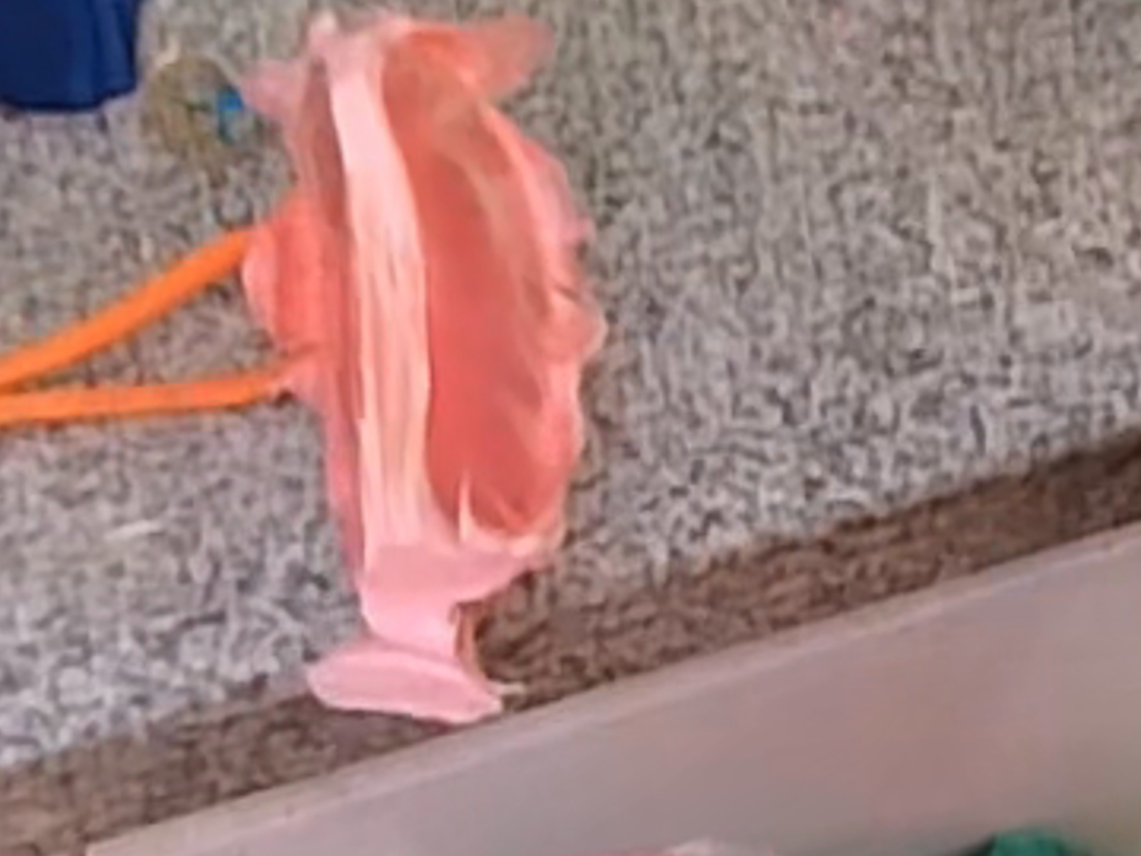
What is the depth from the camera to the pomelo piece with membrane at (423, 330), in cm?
34.8
